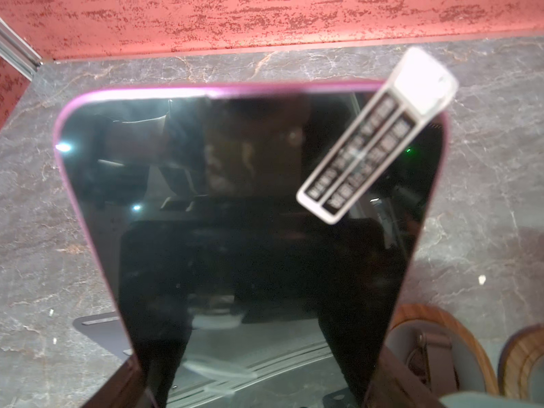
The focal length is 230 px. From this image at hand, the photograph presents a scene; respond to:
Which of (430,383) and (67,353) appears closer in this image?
(430,383)

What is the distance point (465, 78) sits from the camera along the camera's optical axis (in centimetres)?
28.4

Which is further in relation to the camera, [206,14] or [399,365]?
[206,14]

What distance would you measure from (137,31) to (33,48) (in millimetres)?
243

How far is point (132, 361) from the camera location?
0.064 meters

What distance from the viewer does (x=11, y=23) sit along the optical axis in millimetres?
377

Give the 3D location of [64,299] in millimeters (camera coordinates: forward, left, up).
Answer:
(243, 231, -99)

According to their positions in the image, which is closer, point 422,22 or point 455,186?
point 455,186

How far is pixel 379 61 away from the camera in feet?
1.013

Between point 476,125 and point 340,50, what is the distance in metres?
0.186

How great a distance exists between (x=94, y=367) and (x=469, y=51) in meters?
0.537

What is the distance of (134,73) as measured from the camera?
14.24 inches

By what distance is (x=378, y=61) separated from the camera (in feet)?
1.017

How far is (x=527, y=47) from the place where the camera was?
28.9 cm

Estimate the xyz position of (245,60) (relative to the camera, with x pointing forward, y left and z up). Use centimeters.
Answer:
(34.0, 4.0, 20.0)

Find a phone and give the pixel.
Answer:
(248, 184)

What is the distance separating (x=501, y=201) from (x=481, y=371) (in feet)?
0.468

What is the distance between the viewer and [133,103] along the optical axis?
38 millimetres
